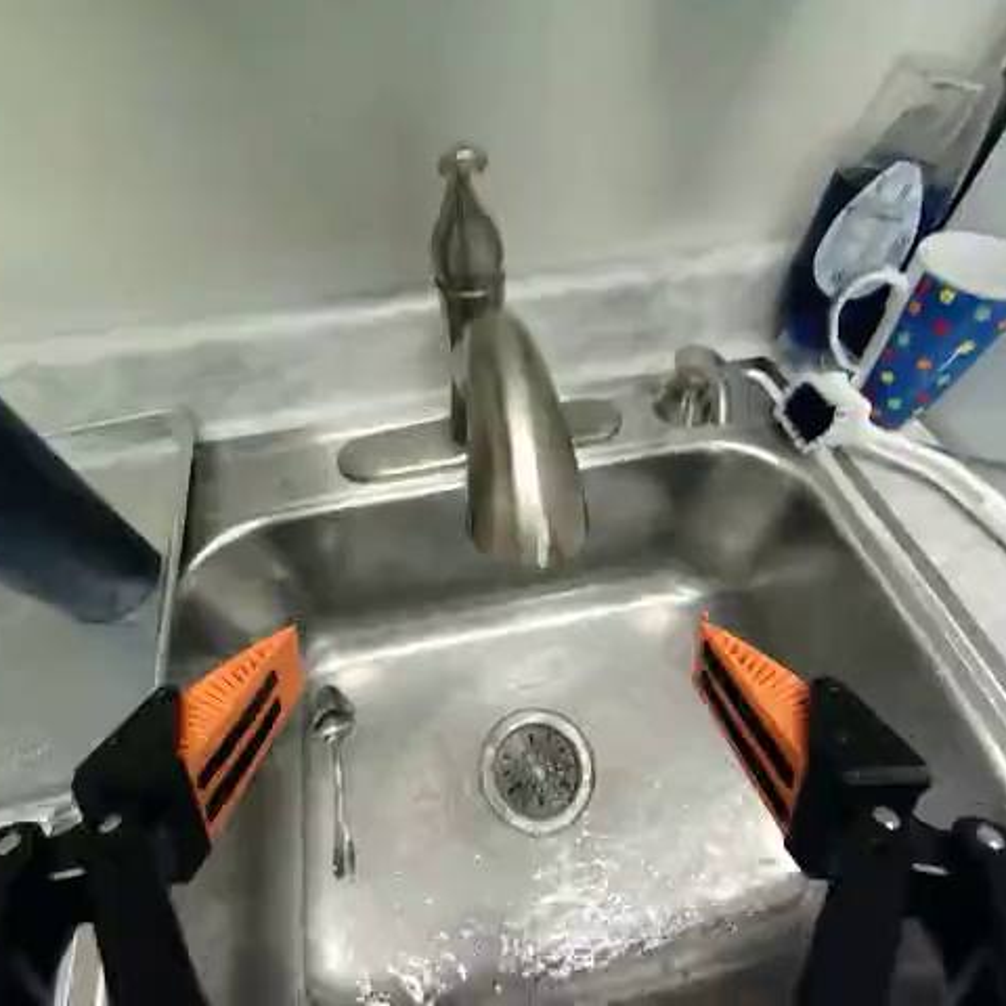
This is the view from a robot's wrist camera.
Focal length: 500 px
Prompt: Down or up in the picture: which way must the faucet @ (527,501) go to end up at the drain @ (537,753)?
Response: down

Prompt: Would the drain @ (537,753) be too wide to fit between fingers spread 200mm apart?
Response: No.

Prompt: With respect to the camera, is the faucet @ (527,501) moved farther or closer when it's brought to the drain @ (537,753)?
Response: farther

